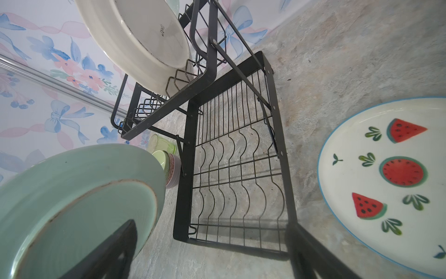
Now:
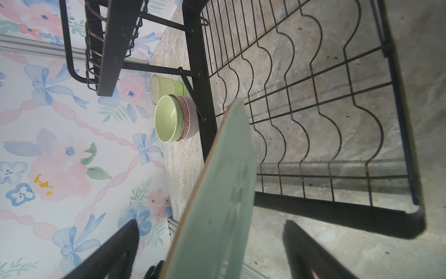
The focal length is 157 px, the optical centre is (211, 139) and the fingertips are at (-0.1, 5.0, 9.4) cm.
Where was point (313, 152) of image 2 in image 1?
[253, 212]
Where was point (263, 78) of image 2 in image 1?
[229, 155]
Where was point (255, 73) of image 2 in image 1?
[225, 151]
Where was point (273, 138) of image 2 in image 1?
[231, 198]
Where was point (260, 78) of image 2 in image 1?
[228, 155]
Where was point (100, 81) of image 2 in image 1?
[130, 130]
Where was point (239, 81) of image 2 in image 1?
[214, 154]
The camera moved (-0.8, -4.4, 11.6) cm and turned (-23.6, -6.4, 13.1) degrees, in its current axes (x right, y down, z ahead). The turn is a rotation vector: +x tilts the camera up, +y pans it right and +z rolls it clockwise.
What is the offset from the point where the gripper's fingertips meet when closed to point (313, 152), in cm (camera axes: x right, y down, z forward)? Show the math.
Same point in image 1: (253, 212)
Lens distortion: small
Corrected for the turn = (253, 212) rotated by (23.6, 6.4, -13.1) degrees = (276, 132)
Parallax in x = 276 - 313 = -37 px
Pixels from centre = 276 - 211 = 65 px
Depth = (focal length · move right - pixels from centre · move ahead) / parallax = (157 · (-0.8) - 65 · 11.6) / (-37) = (-125.6 - 754) / (-37) = -879.6 / (-37) = 23.8 cm
Right of the camera ≈ 15.7 cm
Down from the camera ≈ 1.9 cm
Offset = (right, down, depth) - fingertips = (15.7, 1.9, 23.8) - (-0.1, 5.0, 9.4) = (15.8, -3.1, 14.4) cm
Between the fingers? no
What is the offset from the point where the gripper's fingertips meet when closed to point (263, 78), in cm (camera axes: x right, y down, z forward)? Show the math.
Same point in image 1: (229, 155)
Lens distortion: small
Corrected for the turn = (229, 155) rotated by (23.6, 6.4, -13.1) degrees = (244, 82)
Parallax in x = 244 - 263 = -19 px
Pixels from centre = 244 - 211 = 33 px
Depth = (focal length · move right - pixels from centre · move ahead) / parallax = (157 · (-0.8) - 33 · 11.6) / (-19) = (-125.6 - 382.8) / (-19) = -508.4 / (-19) = 26.8 cm
Right of the camera ≈ 9.0 cm
Down from the camera ≈ -9.9 cm
Offset = (right, down, depth) - fingertips = (9.0, -9.9, 26.8) - (-0.1, 5.0, 9.4) = (9.1, -14.9, 17.4) cm
Between the fingers? no
